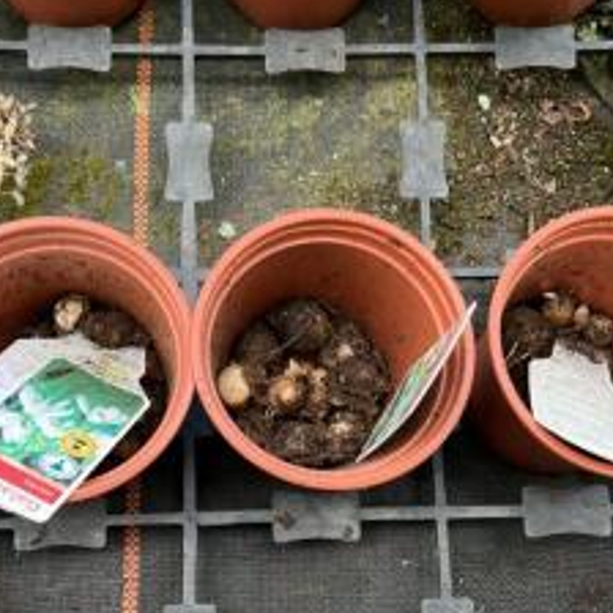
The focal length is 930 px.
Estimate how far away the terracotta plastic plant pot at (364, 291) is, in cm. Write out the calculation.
Endpoints: (191, 357), (477, 357)
True span ≈ 13.6 cm
Span in pixels = 477 - 191 = 286 px
Depth = focal length · true span / span in pixels = 930 · 13.6 / 286 = 44.2 cm
